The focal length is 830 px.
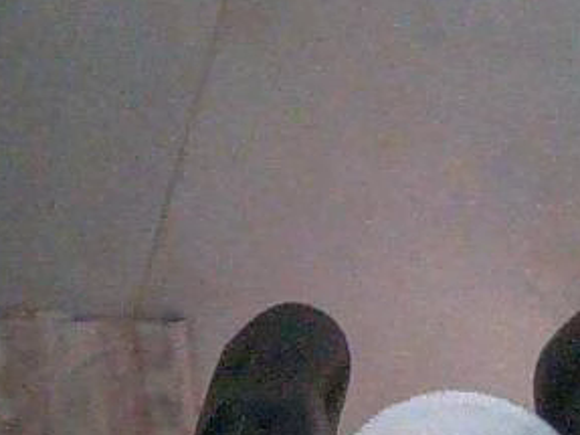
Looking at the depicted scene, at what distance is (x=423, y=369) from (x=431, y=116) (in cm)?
18.1

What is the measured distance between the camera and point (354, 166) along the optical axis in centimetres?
63.2

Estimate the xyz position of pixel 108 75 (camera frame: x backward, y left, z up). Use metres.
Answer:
(-0.675, 0.131, 0.102)

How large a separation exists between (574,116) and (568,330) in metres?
0.527

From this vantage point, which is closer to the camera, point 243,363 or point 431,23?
point 243,363

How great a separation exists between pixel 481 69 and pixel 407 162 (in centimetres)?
8.2

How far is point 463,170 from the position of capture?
611 millimetres

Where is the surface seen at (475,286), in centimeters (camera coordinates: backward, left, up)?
(-61.0, -13.3, -4.9)

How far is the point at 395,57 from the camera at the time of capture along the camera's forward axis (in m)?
0.623

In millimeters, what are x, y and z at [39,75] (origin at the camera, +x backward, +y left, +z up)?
(-686, 182, 102)

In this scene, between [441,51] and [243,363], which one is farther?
[441,51]

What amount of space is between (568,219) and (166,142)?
298 mm

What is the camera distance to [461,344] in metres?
0.613

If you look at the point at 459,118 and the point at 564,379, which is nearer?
the point at 564,379

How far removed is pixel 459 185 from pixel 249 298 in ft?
0.579

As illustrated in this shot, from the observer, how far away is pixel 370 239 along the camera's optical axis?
24.78 inches

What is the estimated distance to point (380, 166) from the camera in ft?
2.055

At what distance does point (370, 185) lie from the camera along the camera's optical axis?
0.629 meters

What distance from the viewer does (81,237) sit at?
68.5 centimetres

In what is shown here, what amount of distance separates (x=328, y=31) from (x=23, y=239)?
0.282m

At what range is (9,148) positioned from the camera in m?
0.694
